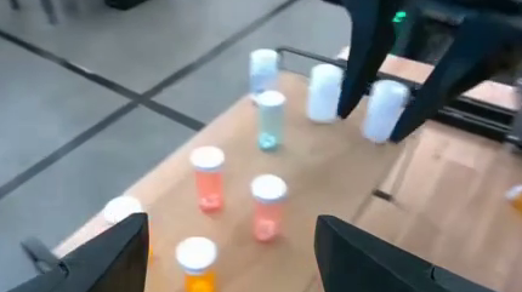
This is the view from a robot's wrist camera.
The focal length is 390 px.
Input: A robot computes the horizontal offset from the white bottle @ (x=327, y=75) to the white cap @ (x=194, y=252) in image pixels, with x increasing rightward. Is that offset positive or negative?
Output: Negative
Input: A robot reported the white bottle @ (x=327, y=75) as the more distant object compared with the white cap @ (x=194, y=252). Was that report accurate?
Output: Yes
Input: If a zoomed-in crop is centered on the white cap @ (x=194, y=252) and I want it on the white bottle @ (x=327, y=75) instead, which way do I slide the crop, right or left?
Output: Right
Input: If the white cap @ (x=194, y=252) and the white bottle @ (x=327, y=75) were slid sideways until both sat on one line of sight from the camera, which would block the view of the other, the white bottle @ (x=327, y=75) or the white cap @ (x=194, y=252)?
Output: The white cap
